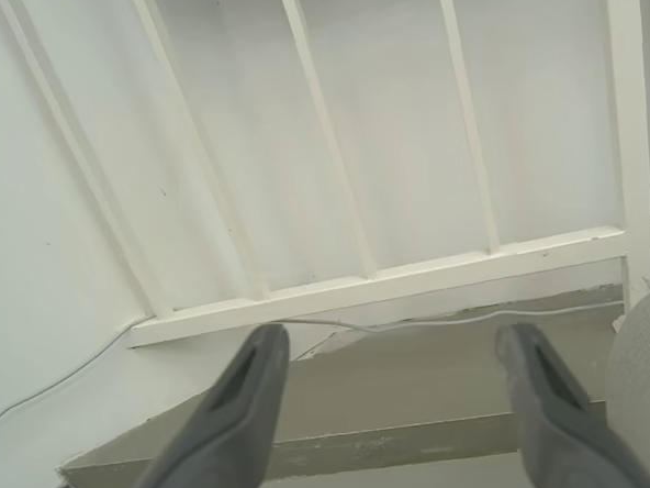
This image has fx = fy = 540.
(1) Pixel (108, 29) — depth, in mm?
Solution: 938 millimeters.
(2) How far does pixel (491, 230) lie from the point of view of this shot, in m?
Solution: 0.793 meters.
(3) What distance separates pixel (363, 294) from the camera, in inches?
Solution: 33.9 inches.
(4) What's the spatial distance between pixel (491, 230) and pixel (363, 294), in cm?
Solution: 22.3 centimeters.
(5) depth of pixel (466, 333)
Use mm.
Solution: 970 millimeters.
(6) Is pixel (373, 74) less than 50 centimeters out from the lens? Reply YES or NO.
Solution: NO.
